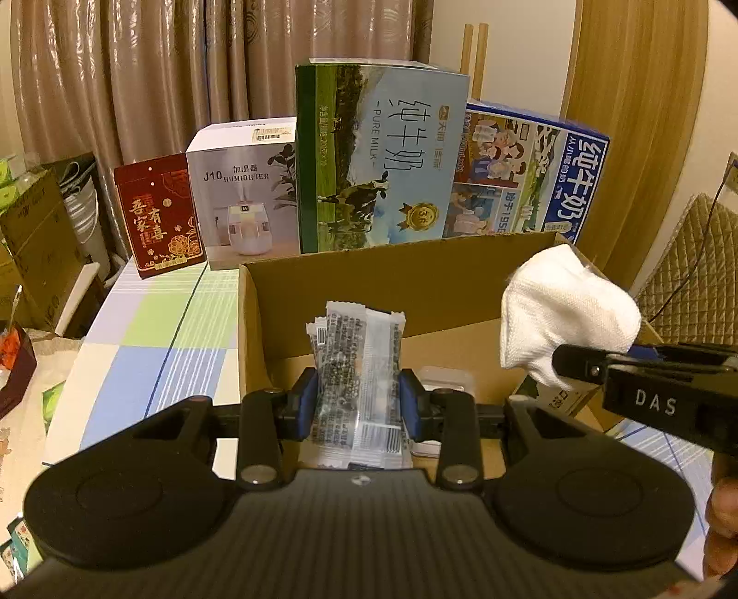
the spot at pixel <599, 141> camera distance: 42.1 centimeters
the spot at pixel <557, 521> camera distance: 4.2 centimeters
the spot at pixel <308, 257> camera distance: 28.4 centimeters
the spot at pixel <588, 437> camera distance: 6.4 centimeters
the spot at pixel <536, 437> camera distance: 6.9 centimeters
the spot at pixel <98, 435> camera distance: 25.9 centimeters
